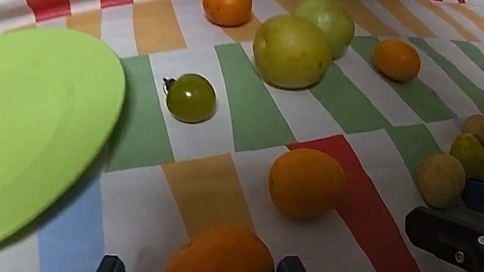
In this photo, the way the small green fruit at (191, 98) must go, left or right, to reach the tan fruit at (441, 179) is right.
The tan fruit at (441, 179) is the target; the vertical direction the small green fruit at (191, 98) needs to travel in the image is down.
